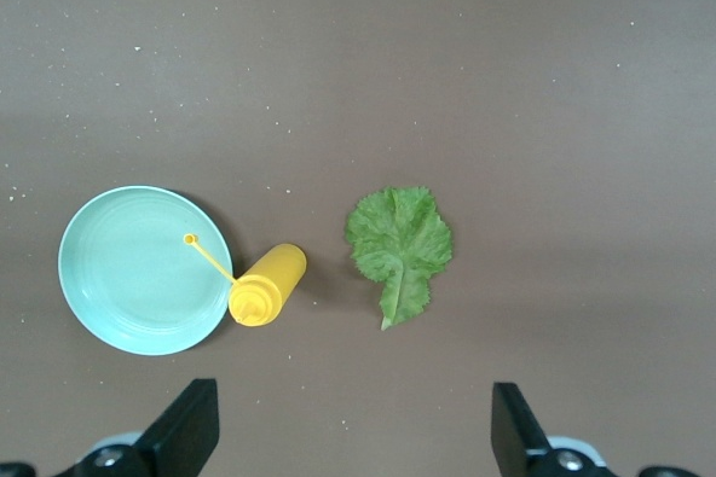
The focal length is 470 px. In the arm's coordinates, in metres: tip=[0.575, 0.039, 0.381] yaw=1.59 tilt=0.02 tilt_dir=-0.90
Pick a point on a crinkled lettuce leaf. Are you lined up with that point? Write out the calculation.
Crinkled lettuce leaf: at (398, 244)
Going straight down, the gripper lands at: (381, 234)
Gap right in the image ≈ 0.019 m
Gap up in the image ≈ -0.012 m
Image right, in the arm's axes = (cos(yaw), sin(yaw)) = (cos(1.59), sin(1.59)) = (-0.019, 1.000)
Image up, in the arm's axes = (-sin(yaw), cos(yaw)) = (-1.000, -0.019)
Move = gap right × image right + gap up × image up = 0.019 × (-0.019, 1.000) + (-0.012) × (-1.000, -0.019) = (0.012, 0.019) m
New position = tip + move = (0.575, 0.039) + (0.012, 0.019) = (0.587, 0.058) m
Distance to move = √(0.012² + 0.019²) = 0.022 m
Lined up (within 0.02 m)? 0.022 ≥ 0.02, so no
